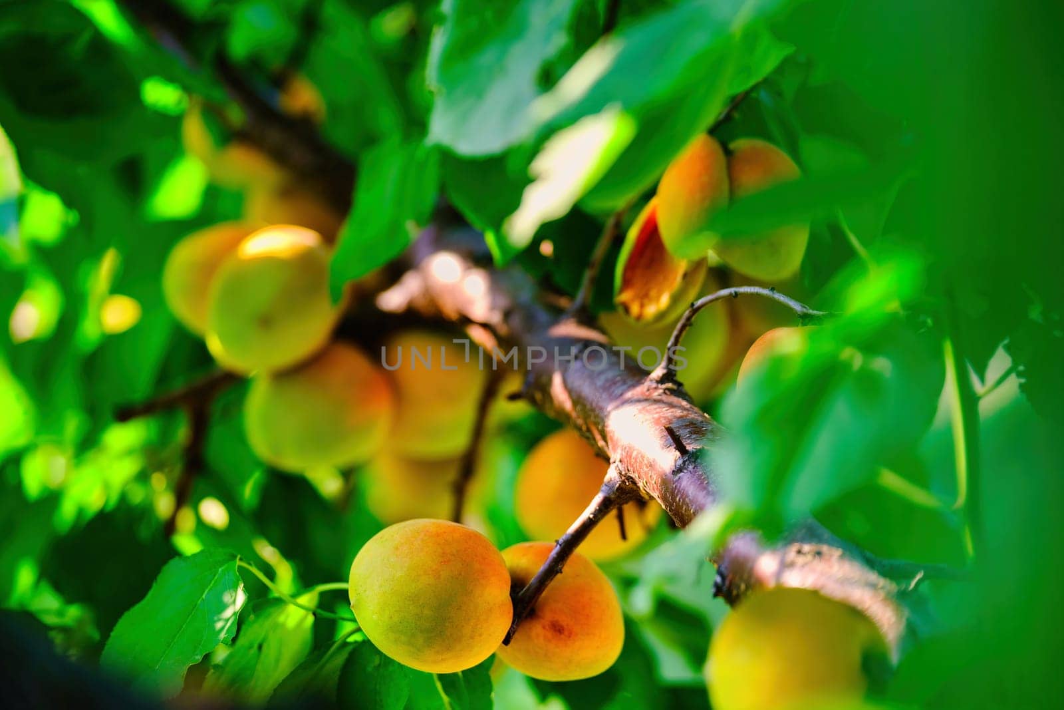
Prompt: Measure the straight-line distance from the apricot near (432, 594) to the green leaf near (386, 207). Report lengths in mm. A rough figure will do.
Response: 177

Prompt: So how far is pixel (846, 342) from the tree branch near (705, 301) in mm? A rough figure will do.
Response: 90

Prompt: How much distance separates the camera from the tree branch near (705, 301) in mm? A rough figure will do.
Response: 318

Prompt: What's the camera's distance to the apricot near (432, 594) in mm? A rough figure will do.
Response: 314

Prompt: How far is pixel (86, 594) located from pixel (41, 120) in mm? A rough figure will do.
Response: 217

